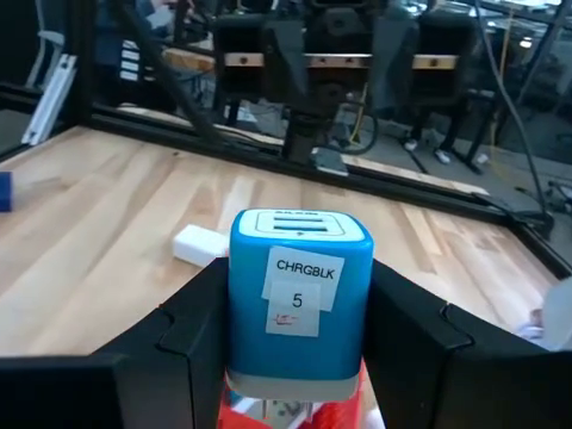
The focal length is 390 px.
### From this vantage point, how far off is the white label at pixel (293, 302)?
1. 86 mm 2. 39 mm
1

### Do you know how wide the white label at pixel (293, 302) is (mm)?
11 mm

